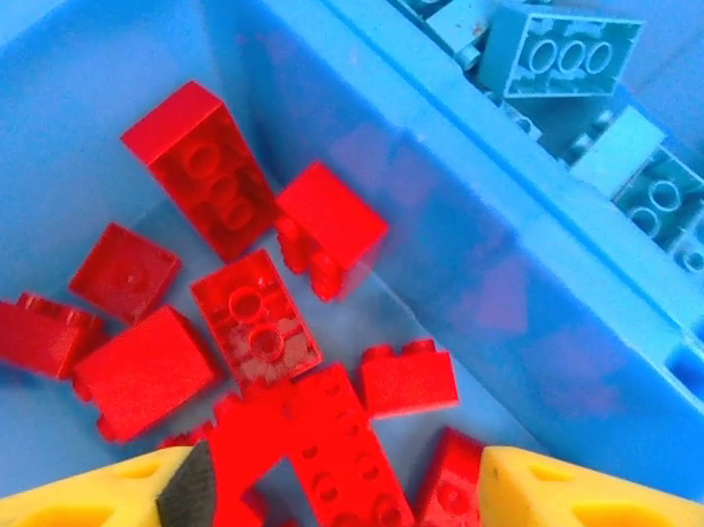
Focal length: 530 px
Estimate the straight-line distance from the gripper tips to the red lego at column 189, row 141. Use cm.
11.8
Would a 8cm advance of the TCP along its approach vector fall short of the light blue brick at column 545, row 51? Write 1 for yes and 0 for no.
1
The light blue brick at column 545, row 51 is to the right of the end effector, true? Write 1 for yes and 0 for no.
1
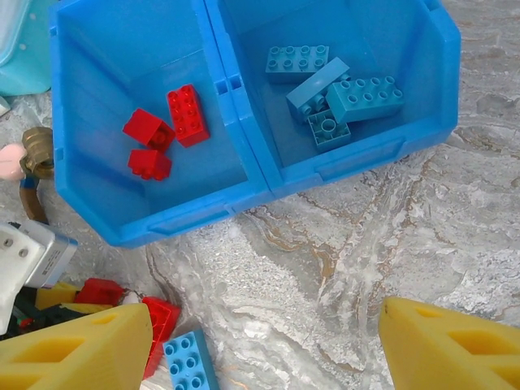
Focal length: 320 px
Estimate the straight-line distance from the gripper tips to the red lego at column 183, row 101. Use cm.
30.4
Would a 20cm advance of the TCP along its approach vector fall short of the bright blue bin at column 122, row 53? Write 1 for yes and 0 for no.
1
The light blue lego at column 192, row 371 is to the right of the end effector, true? Write 1 for yes and 0 for no.
0
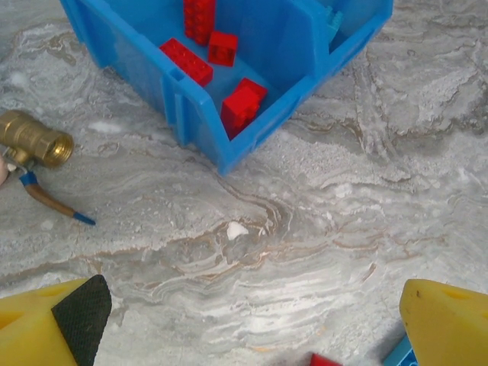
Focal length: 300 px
Estimate the straight-line distance from the gripper tips to the blue bin at column 293, row 47. Use cm.
28.3
Would a 16cm advance of the TCP along its approach vector fall short of the red lego at column 199, row 70? Write 1 for yes and 0 for no.
1
The red lego at column 199, row 70 is to the right of the end effector, true? Write 1 for yes and 0 for no.
0
